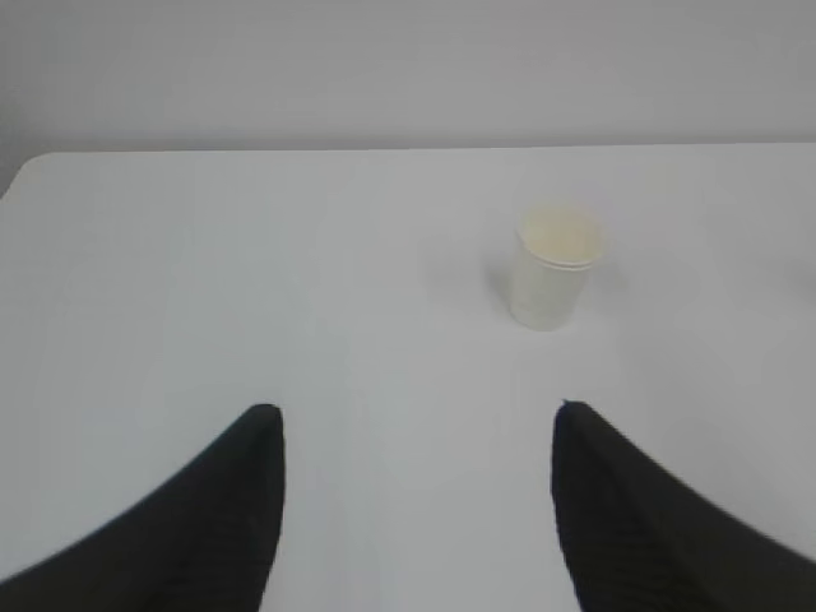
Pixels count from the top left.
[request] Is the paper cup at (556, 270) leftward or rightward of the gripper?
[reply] Right
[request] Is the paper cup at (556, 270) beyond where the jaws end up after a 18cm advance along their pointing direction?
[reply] Yep
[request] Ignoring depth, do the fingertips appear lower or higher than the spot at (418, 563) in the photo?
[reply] Higher
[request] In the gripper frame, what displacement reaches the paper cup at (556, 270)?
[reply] 11.0cm right; 9.0cm down; 35.4cm forward
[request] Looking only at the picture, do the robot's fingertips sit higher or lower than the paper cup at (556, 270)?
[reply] Lower
